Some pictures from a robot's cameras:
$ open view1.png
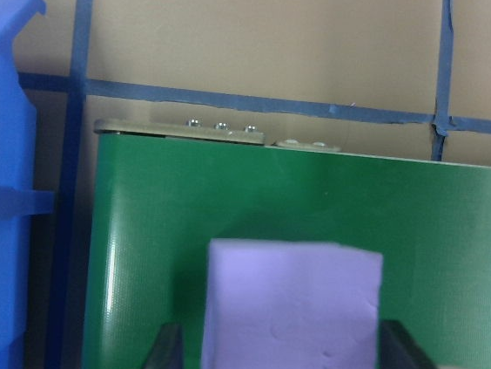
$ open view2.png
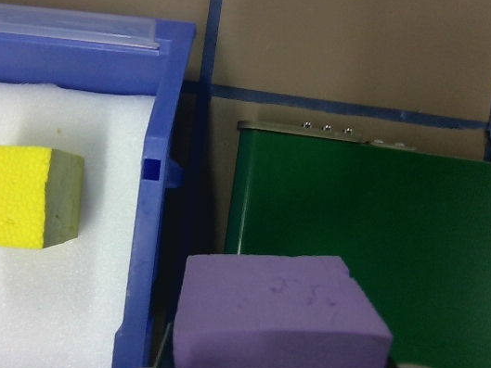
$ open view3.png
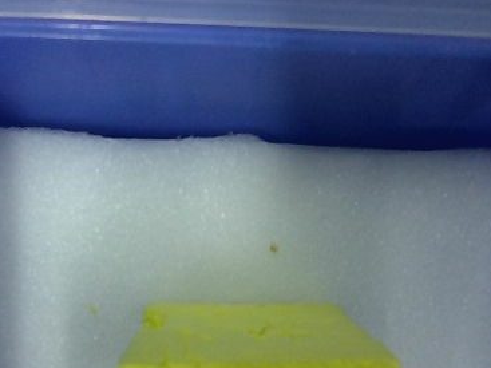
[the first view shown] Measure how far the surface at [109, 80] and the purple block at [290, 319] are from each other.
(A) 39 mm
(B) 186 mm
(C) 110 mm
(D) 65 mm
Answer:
(B)
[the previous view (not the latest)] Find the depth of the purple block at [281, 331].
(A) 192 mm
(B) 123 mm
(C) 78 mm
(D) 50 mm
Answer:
(B)
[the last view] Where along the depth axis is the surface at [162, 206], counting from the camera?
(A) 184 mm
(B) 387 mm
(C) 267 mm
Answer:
(A)
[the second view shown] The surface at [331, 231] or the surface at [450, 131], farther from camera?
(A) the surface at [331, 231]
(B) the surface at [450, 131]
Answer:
(B)
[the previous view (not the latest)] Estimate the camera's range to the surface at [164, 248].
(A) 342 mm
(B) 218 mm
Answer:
(A)
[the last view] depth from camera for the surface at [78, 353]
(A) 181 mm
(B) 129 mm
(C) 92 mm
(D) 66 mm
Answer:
(A)
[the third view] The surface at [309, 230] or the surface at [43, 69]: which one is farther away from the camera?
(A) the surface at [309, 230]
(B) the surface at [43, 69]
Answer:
(A)
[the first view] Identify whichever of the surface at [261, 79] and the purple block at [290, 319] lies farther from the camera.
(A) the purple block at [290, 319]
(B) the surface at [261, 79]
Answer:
(B)
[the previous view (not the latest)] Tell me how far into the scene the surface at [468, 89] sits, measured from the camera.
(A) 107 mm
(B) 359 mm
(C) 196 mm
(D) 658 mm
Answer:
(B)
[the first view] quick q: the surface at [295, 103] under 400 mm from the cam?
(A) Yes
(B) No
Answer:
(A)
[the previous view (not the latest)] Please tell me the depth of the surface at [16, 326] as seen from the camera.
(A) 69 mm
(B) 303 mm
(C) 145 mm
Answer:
(B)
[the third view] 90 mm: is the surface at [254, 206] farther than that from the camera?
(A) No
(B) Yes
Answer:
(B)
